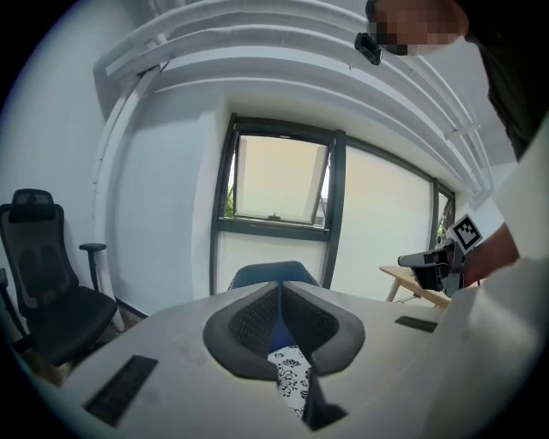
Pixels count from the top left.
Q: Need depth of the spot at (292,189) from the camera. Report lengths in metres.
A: 1.042 metres.
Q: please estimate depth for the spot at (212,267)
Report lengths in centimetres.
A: 88.8 centimetres.
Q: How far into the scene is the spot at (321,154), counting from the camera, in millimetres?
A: 1007 millimetres.
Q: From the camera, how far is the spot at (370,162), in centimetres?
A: 96.6 centimetres.
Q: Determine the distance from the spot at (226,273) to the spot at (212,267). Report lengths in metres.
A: 0.122 metres.
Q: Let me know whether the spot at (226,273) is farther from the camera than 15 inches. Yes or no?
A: Yes.
